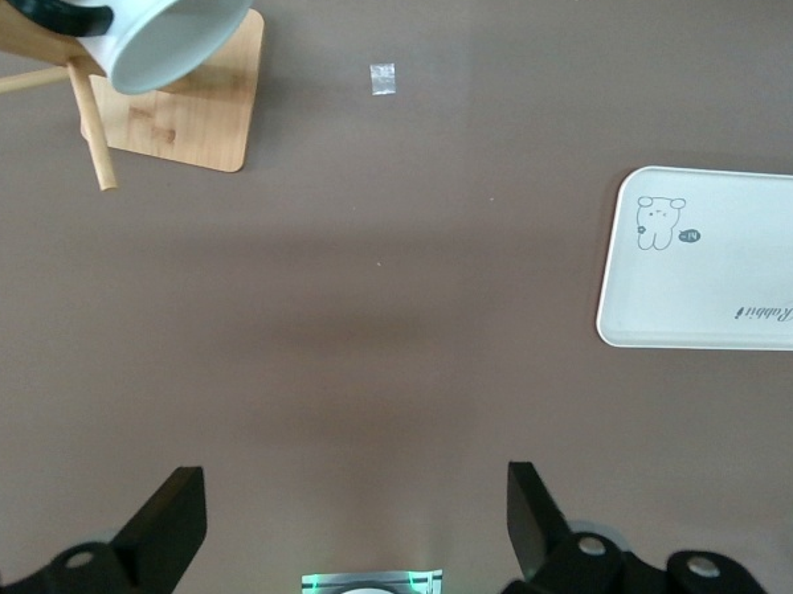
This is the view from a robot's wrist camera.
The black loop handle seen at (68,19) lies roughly 9.0 in from the fingertips.
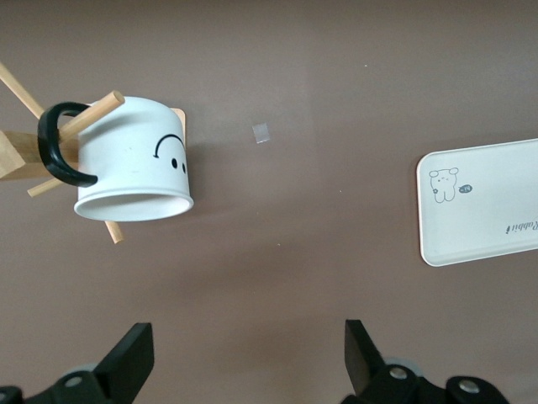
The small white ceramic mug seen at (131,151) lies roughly 6.5 in from the fingertips.
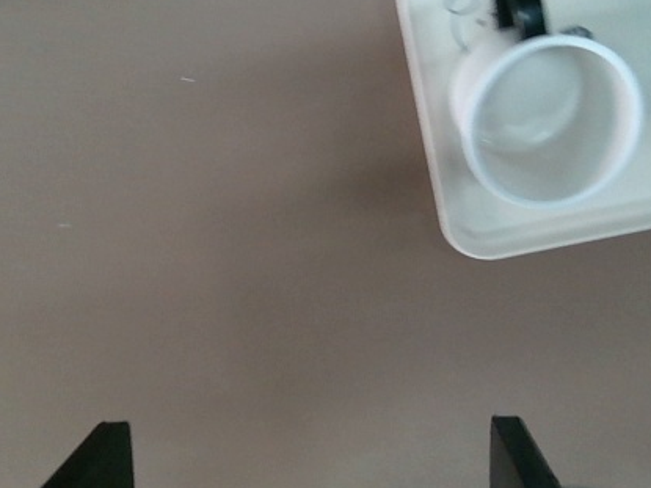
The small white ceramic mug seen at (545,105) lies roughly 12.1 in from the fingertips.
